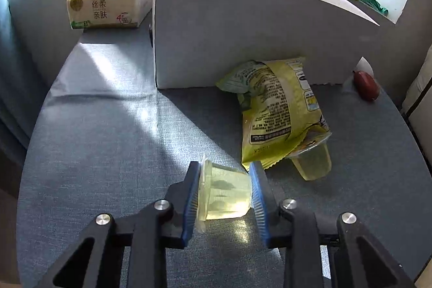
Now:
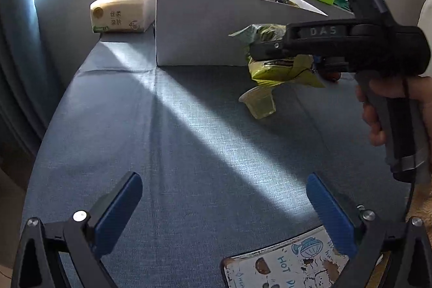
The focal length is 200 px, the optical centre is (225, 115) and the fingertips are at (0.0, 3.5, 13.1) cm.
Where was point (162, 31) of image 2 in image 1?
[162, 34]
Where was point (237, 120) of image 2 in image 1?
[282, 182]
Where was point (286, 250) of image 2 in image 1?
out of view
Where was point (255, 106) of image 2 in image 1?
[304, 164]
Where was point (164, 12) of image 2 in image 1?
[165, 6]
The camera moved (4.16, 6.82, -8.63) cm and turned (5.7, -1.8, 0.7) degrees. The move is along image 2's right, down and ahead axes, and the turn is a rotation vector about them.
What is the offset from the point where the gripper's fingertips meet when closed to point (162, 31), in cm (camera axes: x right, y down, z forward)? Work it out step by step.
Match in image 1: (162, 34)
Lens distortion: too large to triangulate
Depth: about 25.2 cm
Right of the camera: about -8.9 cm
Down from the camera: about -11.7 cm
From the fingertips = (right, down, depth) - fingertips = (-8.9, -11.7, 25.2) - (0.0, 3.5, 13.1) = (-8.9, -15.2, 12.1) cm
Between the fingers? no
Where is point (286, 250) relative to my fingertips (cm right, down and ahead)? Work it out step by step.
Match in image 1: out of view, so can't triangulate
Depth: about 12.9 cm
Right of the camera: about 5.0 cm
Down from the camera: about 10.9 cm
From the fingertips = (right, down, depth) - fingertips = (5.0, 10.9, 12.9) - (0.0, 3.5, 13.1) = (5.0, 7.4, -0.2) cm
Between the fingers? no
